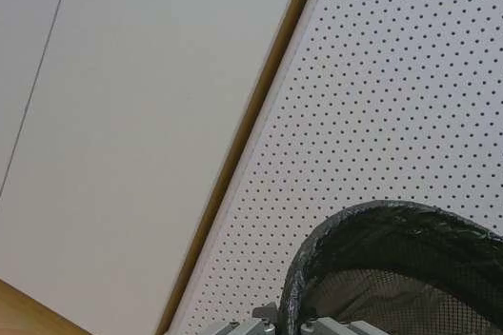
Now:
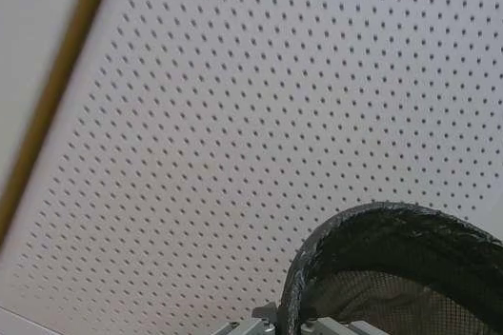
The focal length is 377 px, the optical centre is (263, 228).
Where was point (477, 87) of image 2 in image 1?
out of view
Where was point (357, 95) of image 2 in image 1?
[452, 200]
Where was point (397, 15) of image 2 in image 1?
[479, 136]
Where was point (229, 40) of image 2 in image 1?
[342, 169]
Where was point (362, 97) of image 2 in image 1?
[456, 201]
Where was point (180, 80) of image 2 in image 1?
[307, 201]
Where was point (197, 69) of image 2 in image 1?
[319, 192]
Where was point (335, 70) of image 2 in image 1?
[430, 183]
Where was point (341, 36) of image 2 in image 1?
[432, 157]
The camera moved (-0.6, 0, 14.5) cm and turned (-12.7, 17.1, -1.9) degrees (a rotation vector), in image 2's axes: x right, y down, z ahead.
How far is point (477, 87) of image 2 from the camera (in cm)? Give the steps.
Match in image 1: out of view, so can't triangulate
Estimated depth ≈ 51.1 cm
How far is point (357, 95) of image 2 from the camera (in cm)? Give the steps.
Match in image 1: (452, 200)
Lens distortion: small
Corrected for the turn = (452, 200) rotated by (12.7, -17.1, 1.9) degrees = (332, 124)
Shift in y = 124 - 95 = 29 px
Pixels from centre = 124 - 228 = -104 px
Depth = (focal length * move down - pixels from centre * move ahead) / shift = (377 * 0 - (-104) * 14.5) / 29 = (0 - (-1508)) / 29 = 1508 / 29 = 52.0 cm
